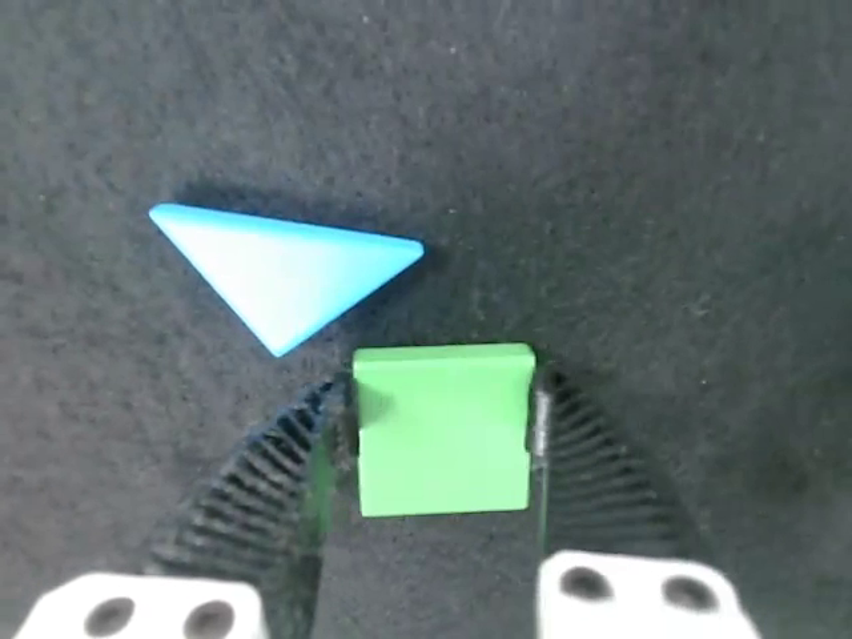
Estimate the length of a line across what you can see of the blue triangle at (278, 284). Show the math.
True span ≈ 2.4 cm
Endpoints: (269, 349), (288, 222)
Span in the image = √((288 - 269)² + (349 - 222)²) = 128 px
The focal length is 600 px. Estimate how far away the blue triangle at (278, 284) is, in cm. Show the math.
Distance = focal length · true span / span in the image = 600 · 2.4 / 128 = 11.2 cm
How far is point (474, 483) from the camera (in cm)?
12.1
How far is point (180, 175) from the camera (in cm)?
11.0
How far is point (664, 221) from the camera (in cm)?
11.4
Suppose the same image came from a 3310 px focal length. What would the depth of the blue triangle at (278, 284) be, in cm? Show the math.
Distance = focal length · true span / span in the image = 3310 · 2.4 / 128 = 62.1 cm
